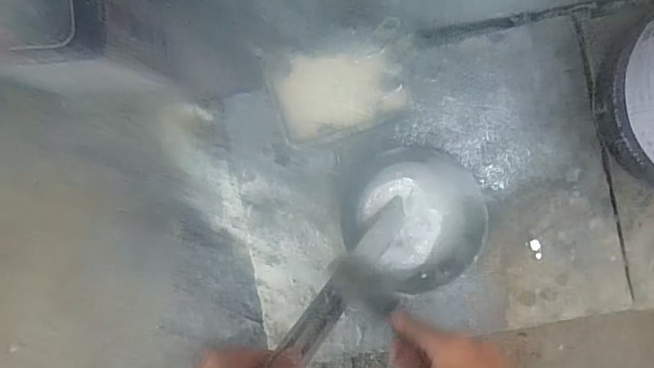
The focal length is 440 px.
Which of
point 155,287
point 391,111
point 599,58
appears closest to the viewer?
point 391,111

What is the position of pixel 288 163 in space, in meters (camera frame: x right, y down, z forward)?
(-0.053, -0.028, 0.613)

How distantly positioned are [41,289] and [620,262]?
2.861 feet

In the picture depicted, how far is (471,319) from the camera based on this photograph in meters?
0.574

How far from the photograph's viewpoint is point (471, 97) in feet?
1.863

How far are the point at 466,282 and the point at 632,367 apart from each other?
0.283 meters

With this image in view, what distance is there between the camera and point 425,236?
55.7cm

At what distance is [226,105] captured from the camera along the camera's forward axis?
63.9cm

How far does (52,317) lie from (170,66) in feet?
1.523

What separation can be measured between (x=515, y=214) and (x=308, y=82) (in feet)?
1.041

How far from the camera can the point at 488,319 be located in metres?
0.570

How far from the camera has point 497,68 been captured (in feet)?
1.846

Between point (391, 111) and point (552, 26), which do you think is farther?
point (552, 26)

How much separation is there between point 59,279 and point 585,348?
82.1cm

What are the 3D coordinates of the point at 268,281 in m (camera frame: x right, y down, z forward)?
(-0.079, 0.135, 0.620)

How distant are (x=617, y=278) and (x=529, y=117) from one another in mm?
238

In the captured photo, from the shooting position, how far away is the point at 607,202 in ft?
1.793

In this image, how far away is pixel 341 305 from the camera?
439 millimetres

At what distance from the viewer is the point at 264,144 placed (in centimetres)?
62.1

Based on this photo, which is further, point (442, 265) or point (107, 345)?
point (107, 345)

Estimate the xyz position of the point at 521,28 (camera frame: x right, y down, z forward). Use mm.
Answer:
(261, -208, 560)

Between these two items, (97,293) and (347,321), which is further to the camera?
(97,293)

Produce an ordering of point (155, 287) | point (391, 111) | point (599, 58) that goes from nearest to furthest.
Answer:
point (391, 111)
point (599, 58)
point (155, 287)
